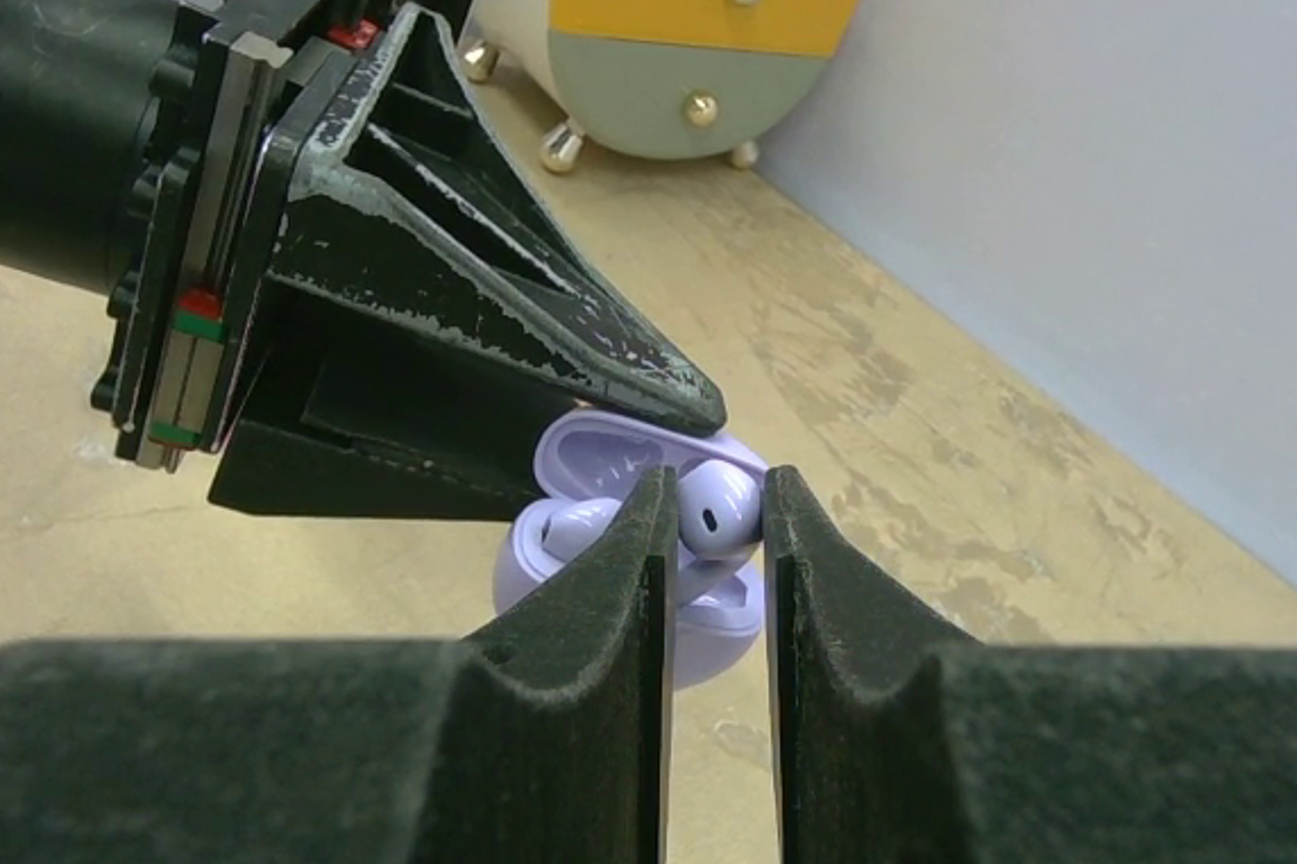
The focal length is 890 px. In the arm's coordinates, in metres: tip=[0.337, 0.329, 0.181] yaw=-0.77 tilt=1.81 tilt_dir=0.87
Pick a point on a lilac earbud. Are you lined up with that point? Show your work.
Lilac earbud: pixel (717, 490)
Spot straight below the gripper: (722, 485)
Offset right in the image ≈ -0.001 m
Offset up in the image ≈ -0.004 m
Image right, in the arm's axes = (cos(yaw), sin(yaw)) = (cos(-0.77), sin(-0.77)) = (0.718, -0.696)
Image up, in the arm's axes = (-sin(yaw), cos(yaw)) = (0.696, 0.718)
Move = offset right × image right + offset up × image up = -0.001 × (0.718, -0.696) + (-0.004) × (0.696, 0.718) = (-0.004, -0.002) m
Target = tip + move = (0.337, 0.329) + (-0.004, -0.002) = (0.333, 0.327) m
Length of the move = √((-0.004)² + (-0.002)²) = 0.004 m
Lined up (within 0.02 m)? 0.004 < 0.02, so yes
